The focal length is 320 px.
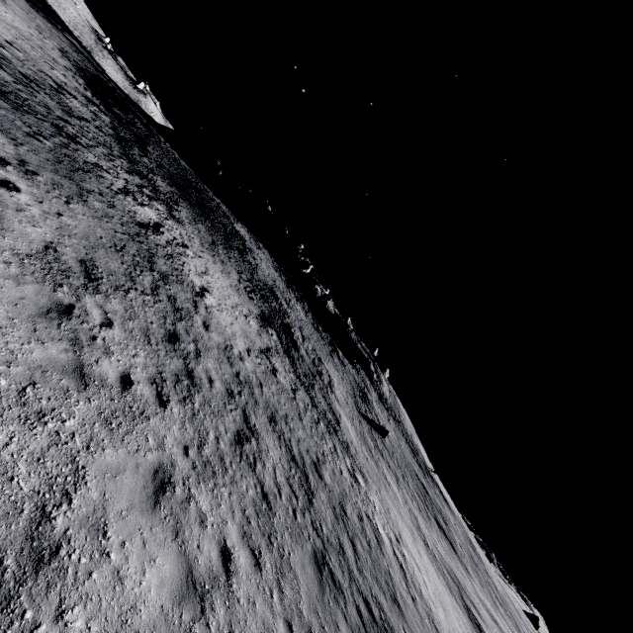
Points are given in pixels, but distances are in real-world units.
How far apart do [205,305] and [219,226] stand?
2306 cm

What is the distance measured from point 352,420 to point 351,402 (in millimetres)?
5327

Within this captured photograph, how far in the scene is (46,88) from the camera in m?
18.3

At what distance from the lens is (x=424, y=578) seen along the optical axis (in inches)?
739

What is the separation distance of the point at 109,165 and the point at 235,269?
44.5 feet

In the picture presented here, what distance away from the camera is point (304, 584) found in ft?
25.3

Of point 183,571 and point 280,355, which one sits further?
point 280,355

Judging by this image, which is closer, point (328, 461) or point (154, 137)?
point (328, 461)

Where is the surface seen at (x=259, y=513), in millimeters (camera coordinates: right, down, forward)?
(-1457, 5056, 8109)

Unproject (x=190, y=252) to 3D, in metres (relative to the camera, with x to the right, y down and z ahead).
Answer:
(-8.34, -4.22, 20.92)

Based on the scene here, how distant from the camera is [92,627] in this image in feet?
11.5

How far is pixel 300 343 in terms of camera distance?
3372cm

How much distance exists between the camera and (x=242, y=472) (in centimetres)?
877

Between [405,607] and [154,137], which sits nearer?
[405,607]

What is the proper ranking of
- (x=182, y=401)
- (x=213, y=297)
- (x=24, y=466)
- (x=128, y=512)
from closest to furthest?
(x=24, y=466)
(x=128, y=512)
(x=182, y=401)
(x=213, y=297)

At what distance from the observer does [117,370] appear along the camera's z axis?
6.99 meters

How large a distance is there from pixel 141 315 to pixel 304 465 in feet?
29.1

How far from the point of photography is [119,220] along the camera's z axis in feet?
45.2

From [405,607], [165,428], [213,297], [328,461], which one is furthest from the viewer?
[213,297]

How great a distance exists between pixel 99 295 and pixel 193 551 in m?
6.65

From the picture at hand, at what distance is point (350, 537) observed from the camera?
12.6 m

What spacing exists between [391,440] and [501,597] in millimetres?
30841

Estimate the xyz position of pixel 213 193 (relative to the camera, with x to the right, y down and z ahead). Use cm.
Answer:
(-1686, -2009, 5162)
